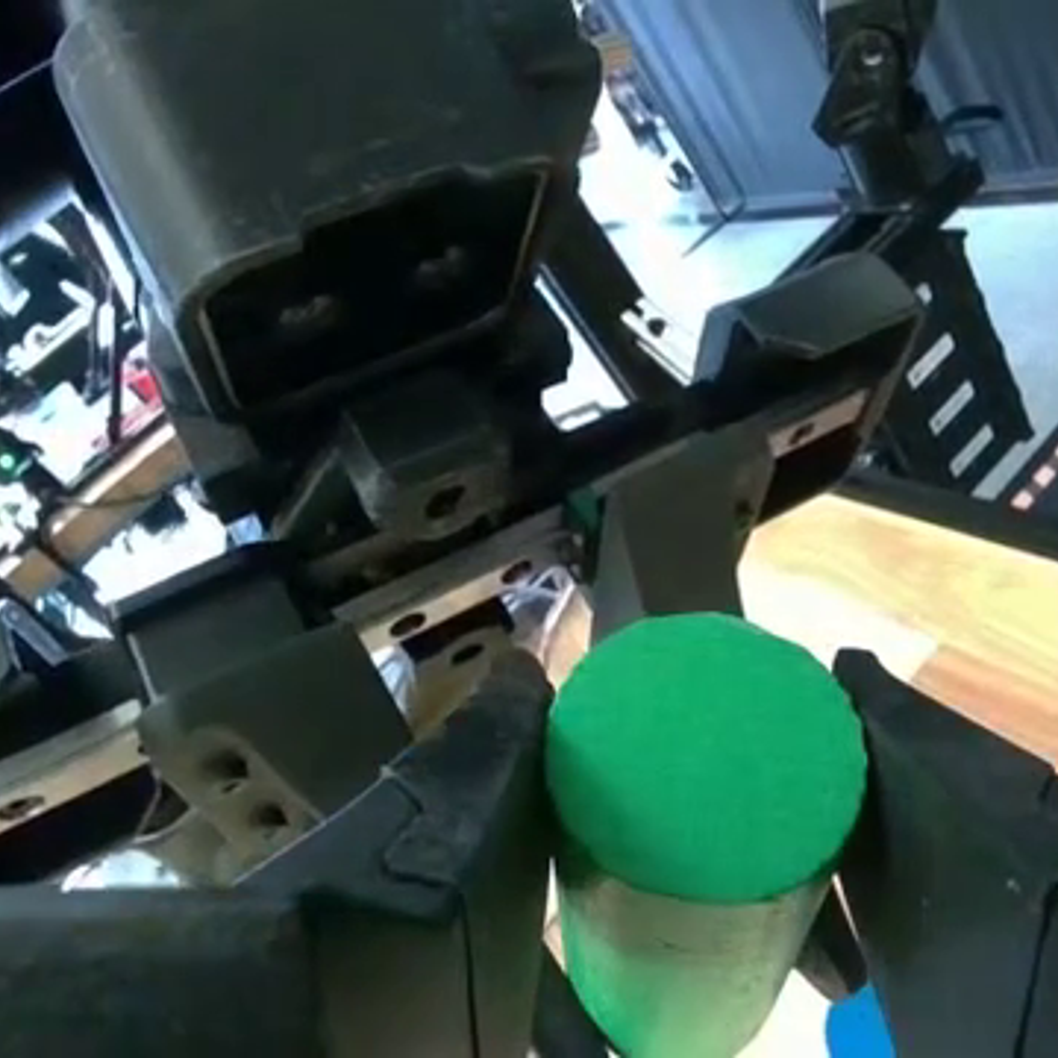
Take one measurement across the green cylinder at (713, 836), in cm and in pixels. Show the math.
Actual span ≈ 2.4 cm
Endpoints: (568, 836), (844, 836)
Span in the image = 844 - 568 = 276 px
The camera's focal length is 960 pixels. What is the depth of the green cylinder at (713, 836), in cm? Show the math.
Depth = focal length × actual span / span in the image = 960 × 2.4 / 276 = 8.3 cm
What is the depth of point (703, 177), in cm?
306.8
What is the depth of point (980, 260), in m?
2.161
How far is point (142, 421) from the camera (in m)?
1.698
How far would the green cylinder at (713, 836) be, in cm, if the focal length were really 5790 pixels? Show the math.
Depth = focal length × actual span / span in the image = 5790 × 2.4 / 276 = 50.3 cm
